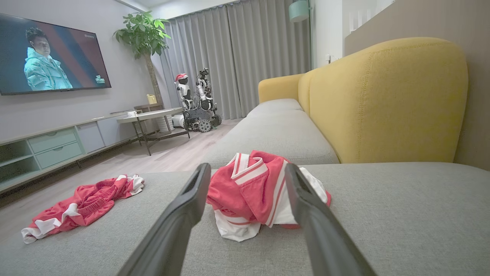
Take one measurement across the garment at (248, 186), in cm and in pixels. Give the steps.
Physical size ≈ 12.7 cm
Edges: (244, 154), (255, 235)
Size in pixels = sqrt((255 - 244)^2 + (235 - 154)^2) = 82 px
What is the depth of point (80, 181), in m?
1.717
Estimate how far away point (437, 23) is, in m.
0.583
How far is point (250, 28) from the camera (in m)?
3.390
